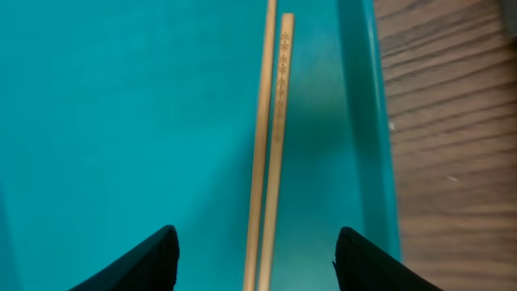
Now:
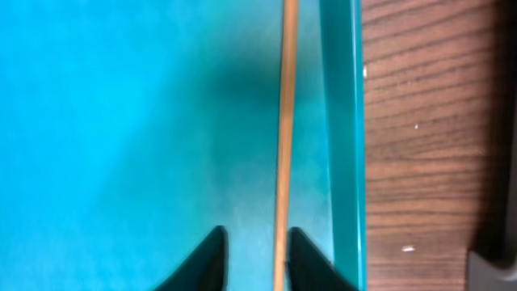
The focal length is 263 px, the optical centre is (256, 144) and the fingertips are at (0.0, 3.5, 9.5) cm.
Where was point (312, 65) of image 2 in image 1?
[340, 121]
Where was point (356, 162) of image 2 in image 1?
[388, 215]
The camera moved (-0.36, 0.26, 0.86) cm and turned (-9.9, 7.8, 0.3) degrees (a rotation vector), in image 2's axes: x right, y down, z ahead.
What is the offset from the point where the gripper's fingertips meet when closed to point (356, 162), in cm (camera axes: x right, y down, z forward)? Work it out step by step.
In image 1: (388, 215)
Lens distortion: small
Corrected for the turn = (388, 215) rotated by (9.9, -7.8, -0.3) degrees = (343, 165)
Shift in x = 343 − 356 = -13 px
Pixels from centre = 343 − 256 = 87 px
Depth = (focal length × move right − pixels from centre × move ahead) / shift = (263 × (-0.36) − 87 × 0.86) / (-13) = (-94.68 − 74.82) / (-13) = -169.5 / (-13) = 13.0 cm
Right of the camera = (x − centre x) × depth / focal length = (356 − 256) × 13.0 / 263 = 4.9 cm
Down from the camera = (y − centre y) × depth / focal length = (162 − 144) × 13.0 / 263 = 0.9 cm
From the fingertips = (right, down, depth) − fingertips = (4.9, 0.9, 13.0) − (0.0, 3.5, 9.5) = (4.9, -2.6, 3.5) cm
Between the fingers? no
